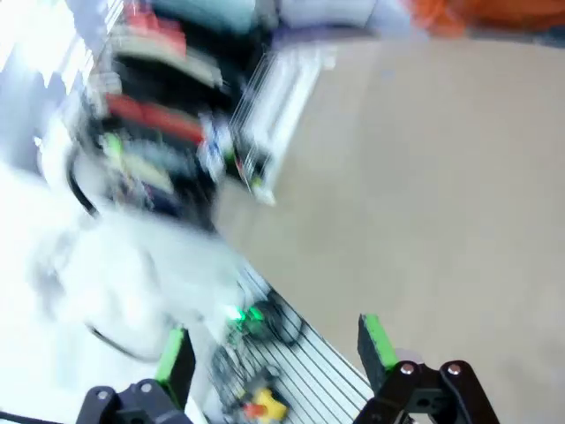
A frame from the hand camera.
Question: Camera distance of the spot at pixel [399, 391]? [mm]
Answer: 86 mm

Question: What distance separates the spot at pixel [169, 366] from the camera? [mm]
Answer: 107 mm

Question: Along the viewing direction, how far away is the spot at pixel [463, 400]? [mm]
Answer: 75 mm

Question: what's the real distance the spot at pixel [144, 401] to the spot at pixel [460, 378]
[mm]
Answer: 99 mm

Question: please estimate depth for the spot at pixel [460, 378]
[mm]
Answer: 83 mm

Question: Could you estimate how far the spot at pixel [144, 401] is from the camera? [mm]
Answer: 81 mm

